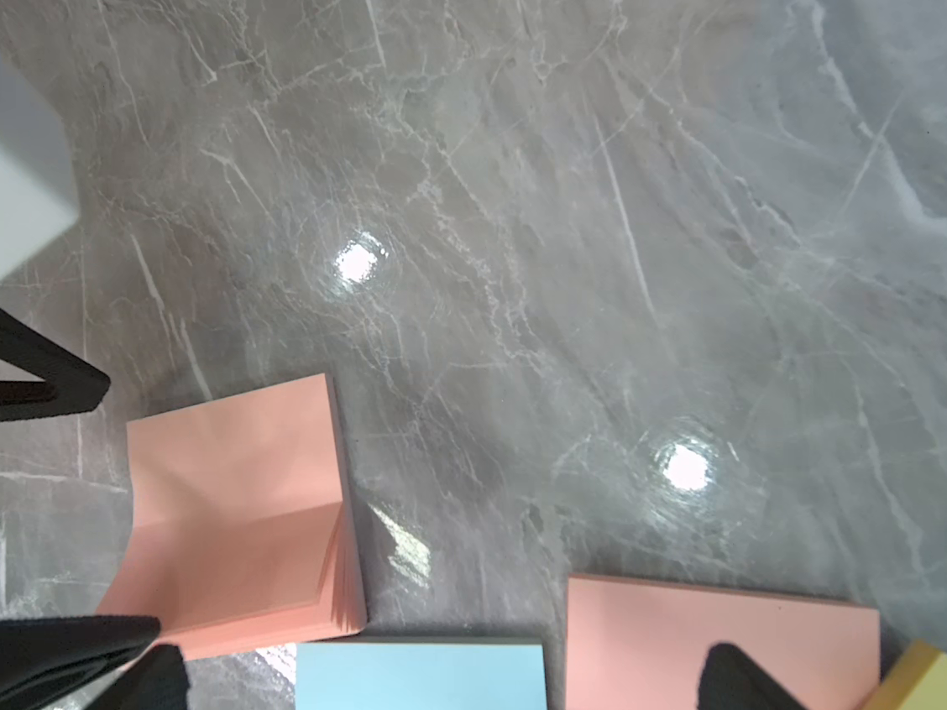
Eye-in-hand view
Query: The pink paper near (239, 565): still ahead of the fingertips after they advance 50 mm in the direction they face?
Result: yes
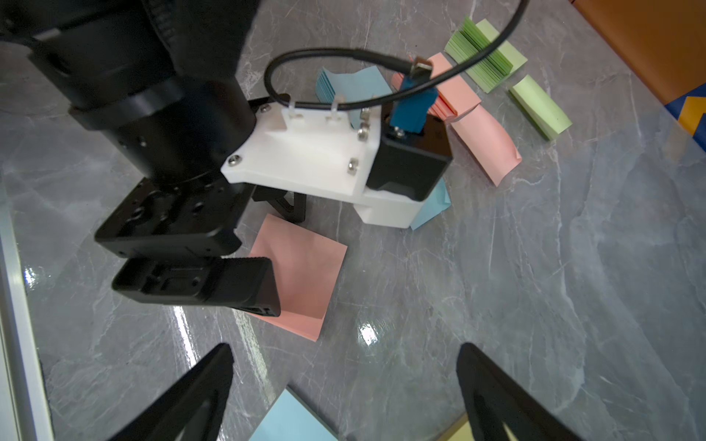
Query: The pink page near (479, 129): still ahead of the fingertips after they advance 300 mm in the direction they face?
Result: no
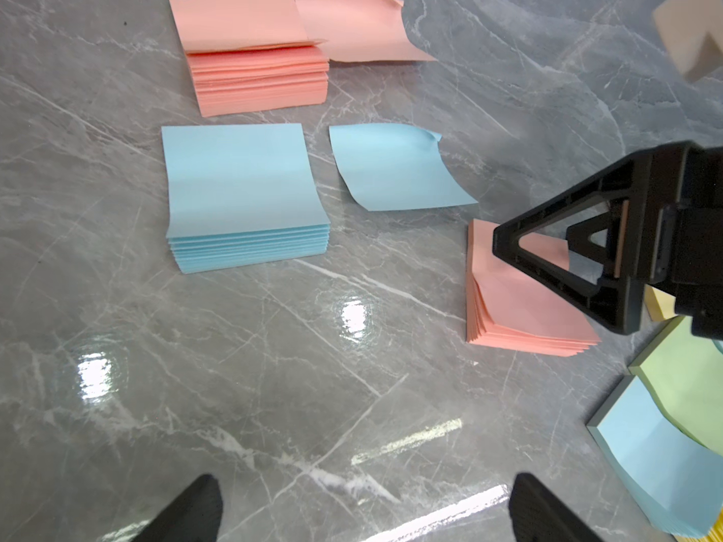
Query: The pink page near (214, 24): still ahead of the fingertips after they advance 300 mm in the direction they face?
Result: no
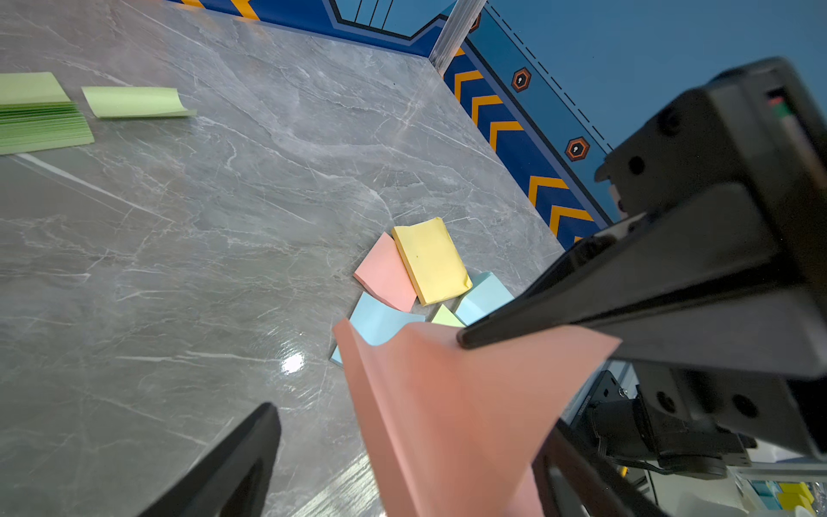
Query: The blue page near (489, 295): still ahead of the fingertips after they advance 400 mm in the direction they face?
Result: no
